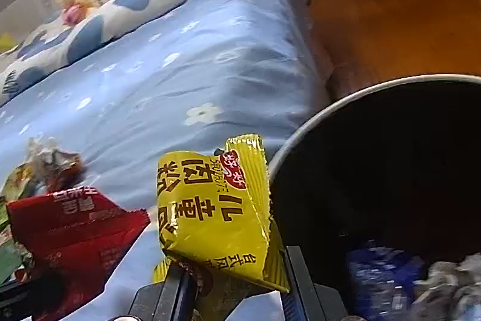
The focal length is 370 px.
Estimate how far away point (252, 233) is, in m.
0.096
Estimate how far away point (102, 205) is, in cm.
18.4
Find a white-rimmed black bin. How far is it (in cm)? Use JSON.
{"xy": [420, 165], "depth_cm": 26.4}
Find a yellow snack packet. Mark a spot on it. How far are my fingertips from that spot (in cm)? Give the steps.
Where the fingertips would meet: at (236, 263), depth: about 12.9 cm
Yellow snack packet: at (211, 201), depth: about 10.2 cm
Ahead = object depth - fingertip depth = 10.2 - 12.9 = -2.7 cm
Right of the fingertips: about -0.7 cm
Down from the fingertips: about -2.5 cm
Straight-line distance = sqrt(ahead^2 + right^2 + down^2) = sqrt((-2.7)^2 + (-0.7)^2 + (-2.5)^2) = 3.7 cm
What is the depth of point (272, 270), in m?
0.096
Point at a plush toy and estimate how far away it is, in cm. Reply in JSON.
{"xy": [76, 3], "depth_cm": 119.0}
